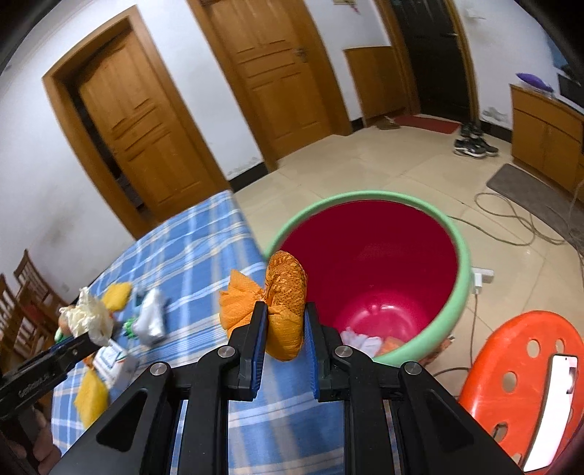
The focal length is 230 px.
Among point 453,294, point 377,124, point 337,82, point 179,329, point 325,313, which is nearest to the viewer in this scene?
point 453,294

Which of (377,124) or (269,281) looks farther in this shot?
(377,124)

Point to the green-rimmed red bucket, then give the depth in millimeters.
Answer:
(456, 292), 139 millimeters

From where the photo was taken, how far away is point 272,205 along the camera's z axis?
148.4 cm

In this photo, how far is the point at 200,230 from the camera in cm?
35.5

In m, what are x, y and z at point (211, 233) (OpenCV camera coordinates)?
(-0.117, -0.026, 0.339)

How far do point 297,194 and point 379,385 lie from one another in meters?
1.470

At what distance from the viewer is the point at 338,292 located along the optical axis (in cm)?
41.1

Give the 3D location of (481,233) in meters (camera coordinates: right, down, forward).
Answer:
(0.855, -0.074, 0.718)

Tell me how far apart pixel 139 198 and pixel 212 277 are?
7.920 feet

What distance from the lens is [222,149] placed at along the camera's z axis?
1.639 metres

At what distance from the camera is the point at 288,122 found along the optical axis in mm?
1932

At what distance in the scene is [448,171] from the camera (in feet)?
3.556

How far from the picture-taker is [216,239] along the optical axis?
0.314m

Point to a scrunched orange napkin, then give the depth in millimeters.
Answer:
[277, 303], 114 millimeters

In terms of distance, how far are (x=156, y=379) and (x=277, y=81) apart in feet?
7.385

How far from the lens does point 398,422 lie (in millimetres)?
52

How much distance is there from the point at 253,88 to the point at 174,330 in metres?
2.066
